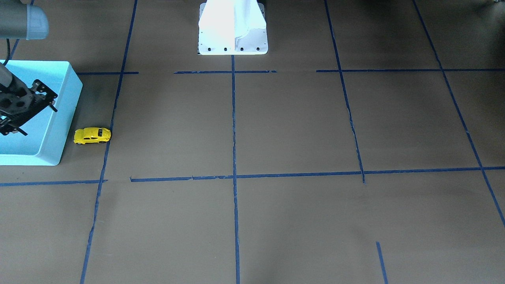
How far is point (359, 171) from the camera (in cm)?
86.0
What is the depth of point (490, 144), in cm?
92.4
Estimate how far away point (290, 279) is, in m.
0.725
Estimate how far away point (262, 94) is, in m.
0.963
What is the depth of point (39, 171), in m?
0.814
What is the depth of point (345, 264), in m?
0.749
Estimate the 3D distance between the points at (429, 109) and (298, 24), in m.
0.593
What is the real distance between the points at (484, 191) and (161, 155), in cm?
101.4
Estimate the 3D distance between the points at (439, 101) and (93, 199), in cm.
118.7
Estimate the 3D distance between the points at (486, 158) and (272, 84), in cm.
75.0
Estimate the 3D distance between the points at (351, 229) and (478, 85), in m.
0.769
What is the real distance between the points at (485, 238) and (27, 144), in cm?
139.9
